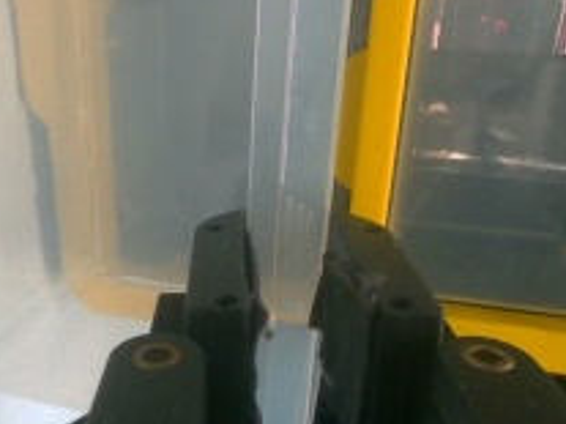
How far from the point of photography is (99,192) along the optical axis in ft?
0.660

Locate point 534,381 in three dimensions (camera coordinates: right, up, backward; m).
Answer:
(0.028, -0.019, -0.069)

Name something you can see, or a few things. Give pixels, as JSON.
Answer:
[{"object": "clear drawer", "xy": [102, 162]}]

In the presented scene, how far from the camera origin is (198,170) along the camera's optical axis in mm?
193

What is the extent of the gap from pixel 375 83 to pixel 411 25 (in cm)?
1.8

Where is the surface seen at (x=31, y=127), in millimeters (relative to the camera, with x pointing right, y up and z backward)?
(-84, 28, -191)

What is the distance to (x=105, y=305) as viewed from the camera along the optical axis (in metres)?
0.209

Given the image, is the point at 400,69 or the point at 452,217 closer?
the point at 400,69

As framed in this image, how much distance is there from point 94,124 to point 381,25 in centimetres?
9.6

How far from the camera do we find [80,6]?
18.2 centimetres

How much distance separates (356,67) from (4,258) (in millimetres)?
128

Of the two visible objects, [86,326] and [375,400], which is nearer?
[375,400]

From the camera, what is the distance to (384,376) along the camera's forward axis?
77 millimetres

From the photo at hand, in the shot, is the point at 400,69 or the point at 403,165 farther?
the point at 403,165

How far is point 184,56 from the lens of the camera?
0.182 m

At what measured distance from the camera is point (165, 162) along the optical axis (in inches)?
7.69

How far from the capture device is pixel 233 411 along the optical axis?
7.9 centimetres

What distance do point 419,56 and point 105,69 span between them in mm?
98
